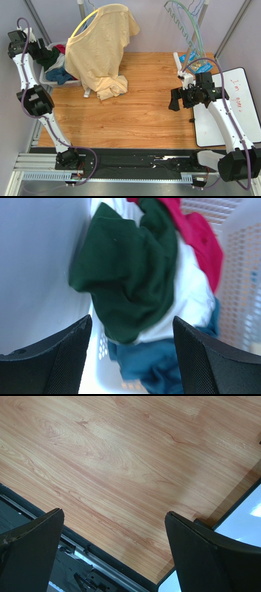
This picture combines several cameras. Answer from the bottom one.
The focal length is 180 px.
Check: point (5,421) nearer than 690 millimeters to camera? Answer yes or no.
yes
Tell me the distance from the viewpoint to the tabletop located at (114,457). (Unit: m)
In camera coordinates, the tabletop located at (114,457) has a depth of 0.306 meters.
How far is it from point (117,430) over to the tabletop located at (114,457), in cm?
The tabletop located at (114,457) lies at a distance from point (117,430) of about 4.4 centimeters.
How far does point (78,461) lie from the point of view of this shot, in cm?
The estimated depth of point (78,461) from the camera is 32.1 centimeters.
